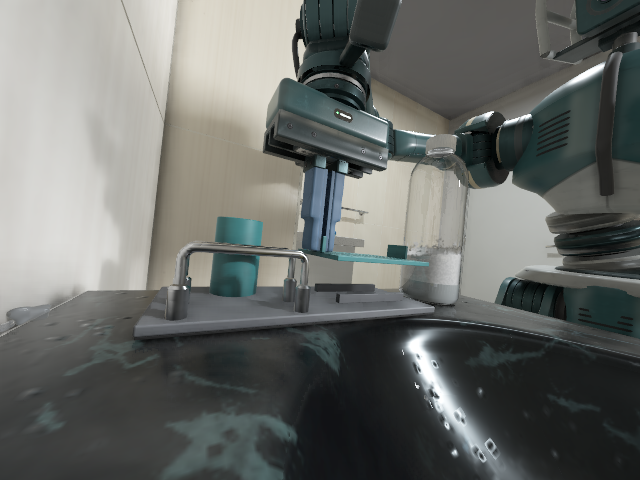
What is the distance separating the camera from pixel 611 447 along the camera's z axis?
0.485 feet

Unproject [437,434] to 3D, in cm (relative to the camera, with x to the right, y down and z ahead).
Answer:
(8.0, 13.2, 15.4)

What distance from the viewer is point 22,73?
11.6 centimetres

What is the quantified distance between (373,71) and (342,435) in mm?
2375

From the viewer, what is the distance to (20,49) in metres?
0.114

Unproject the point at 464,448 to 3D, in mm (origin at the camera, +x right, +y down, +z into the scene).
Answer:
(97, 140, 153)

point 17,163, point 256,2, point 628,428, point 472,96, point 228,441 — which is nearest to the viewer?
point 228,441

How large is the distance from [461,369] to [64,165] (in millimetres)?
338

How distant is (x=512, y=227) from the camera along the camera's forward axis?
1.884 meters

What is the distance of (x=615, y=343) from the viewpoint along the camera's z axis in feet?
0.631

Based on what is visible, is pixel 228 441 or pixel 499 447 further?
pixel 499 447

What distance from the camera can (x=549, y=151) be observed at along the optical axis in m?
0.419

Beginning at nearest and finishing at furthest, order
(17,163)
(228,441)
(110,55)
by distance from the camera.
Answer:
(228,441) → (17,163) → (110,55)

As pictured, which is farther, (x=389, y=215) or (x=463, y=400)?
(x=389, y=215)

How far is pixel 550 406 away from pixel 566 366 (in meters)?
0.035

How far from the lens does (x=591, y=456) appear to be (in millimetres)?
148

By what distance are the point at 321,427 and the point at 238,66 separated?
677 mm

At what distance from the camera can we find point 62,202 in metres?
0.161

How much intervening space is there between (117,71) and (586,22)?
0.749 metres

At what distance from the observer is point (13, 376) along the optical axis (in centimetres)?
8.3

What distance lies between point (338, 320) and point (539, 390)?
0.541 feet

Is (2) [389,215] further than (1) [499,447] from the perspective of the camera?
Yes

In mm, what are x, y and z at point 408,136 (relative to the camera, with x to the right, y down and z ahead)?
(193, -226, 497)
